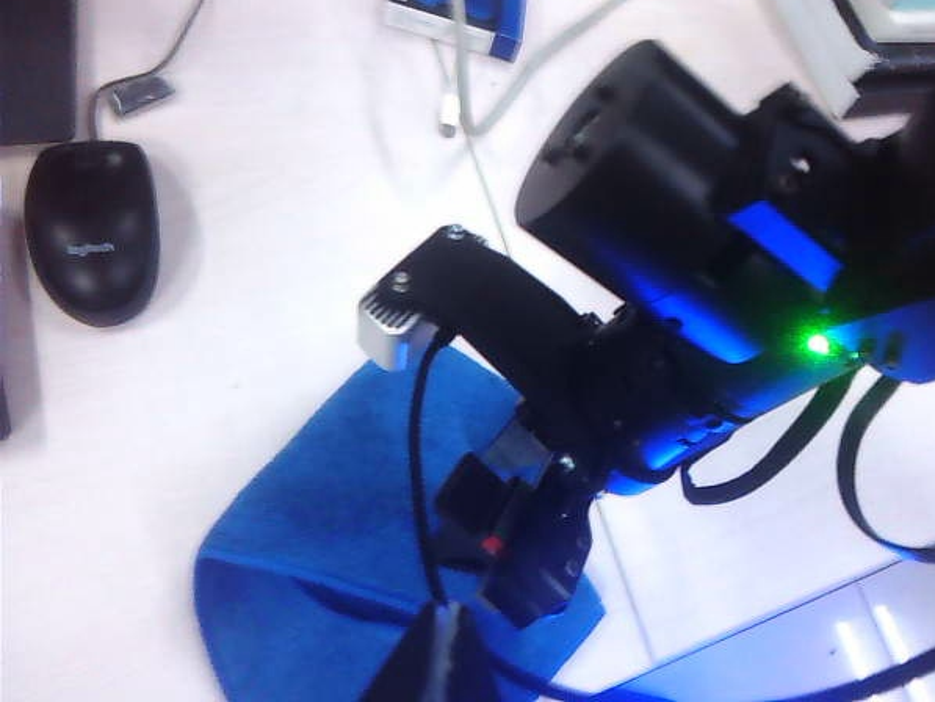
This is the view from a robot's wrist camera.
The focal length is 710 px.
### In gripper-forward terms, how far away is the black mouse from the tips? I need it in centimetres.
27.7

### Looking at the image, is the black mouse situated on the gripper's left or right?
left

### In the approach direction, what's the distance between the fingertips and the blue rag? I need it in centimetres.
17.7

### From the wrist camera, does the blue rag show up left or right of the gripper?
left

